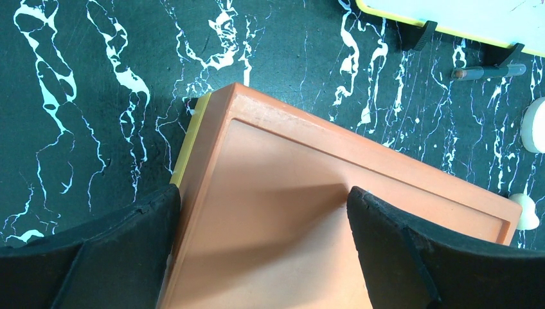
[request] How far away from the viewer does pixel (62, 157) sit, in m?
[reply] 0.225m
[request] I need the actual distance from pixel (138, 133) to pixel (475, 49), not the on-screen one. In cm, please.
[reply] 42.4cm
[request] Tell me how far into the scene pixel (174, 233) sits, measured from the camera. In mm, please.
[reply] 137mm
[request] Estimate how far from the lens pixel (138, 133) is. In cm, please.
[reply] 24.2cm
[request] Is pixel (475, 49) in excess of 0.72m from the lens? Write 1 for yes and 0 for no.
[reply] 0
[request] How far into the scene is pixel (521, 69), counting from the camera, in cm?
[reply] 37.4cm
